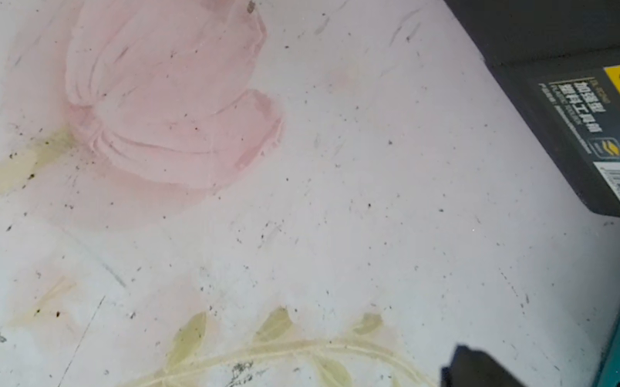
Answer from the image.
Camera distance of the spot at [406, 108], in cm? 31.2 cm
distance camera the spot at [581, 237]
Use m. 0.400 m
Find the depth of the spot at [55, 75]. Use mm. 202 mm
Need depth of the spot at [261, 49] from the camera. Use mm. 257 mm
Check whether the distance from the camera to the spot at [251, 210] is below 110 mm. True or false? false
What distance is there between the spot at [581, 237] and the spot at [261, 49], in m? 0.261 m
